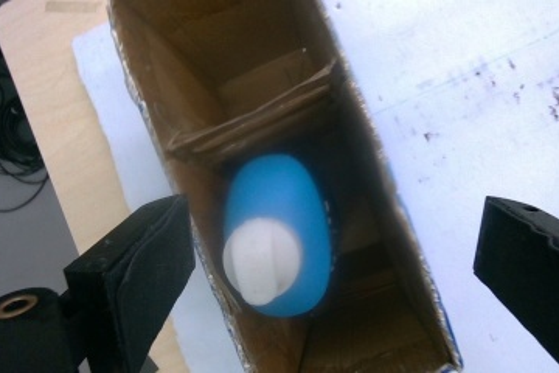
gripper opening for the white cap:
31 mm
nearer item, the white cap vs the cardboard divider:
The white cap
